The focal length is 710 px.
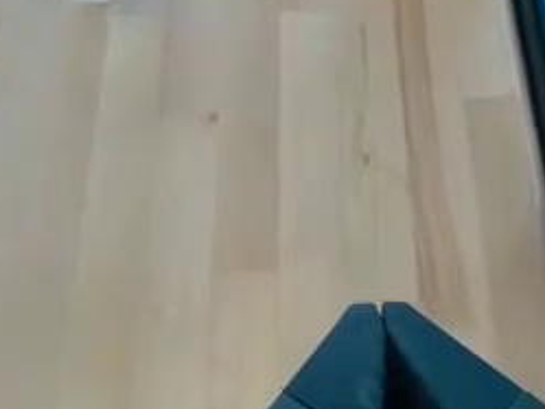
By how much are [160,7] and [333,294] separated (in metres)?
0.289

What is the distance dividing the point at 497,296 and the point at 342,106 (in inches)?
7.26

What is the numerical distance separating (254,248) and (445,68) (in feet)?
0.690

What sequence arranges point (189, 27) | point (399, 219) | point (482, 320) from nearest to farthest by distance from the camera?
1. point (482, 320)
2. point (399, 219)
3. point (189, 27)

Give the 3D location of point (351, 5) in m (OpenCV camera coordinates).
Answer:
(0.066, -0.165, 0.589)

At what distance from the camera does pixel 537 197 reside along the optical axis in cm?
50.0

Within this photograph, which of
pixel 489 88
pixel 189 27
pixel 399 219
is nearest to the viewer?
pixel 399 219

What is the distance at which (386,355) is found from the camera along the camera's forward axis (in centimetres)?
8.7

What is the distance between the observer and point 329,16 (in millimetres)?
585

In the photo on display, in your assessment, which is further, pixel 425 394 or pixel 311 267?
pixel 311 267

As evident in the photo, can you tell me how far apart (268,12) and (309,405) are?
1.807 ft

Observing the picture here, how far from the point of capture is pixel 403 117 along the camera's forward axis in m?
0.537

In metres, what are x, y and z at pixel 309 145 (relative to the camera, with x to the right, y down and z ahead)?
(0.029, -0.044, 0.531)

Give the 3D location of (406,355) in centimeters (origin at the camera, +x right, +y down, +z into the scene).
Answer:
(1.6, 1.8, 8.6)

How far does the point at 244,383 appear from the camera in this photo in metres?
0.456

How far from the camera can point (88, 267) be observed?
0.500 m

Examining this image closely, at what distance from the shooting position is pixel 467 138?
1.724ft

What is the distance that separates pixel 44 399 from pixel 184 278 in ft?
0.387

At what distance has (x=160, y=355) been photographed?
0.469 m

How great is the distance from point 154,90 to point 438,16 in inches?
9.41

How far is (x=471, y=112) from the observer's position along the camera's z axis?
1.756 feet
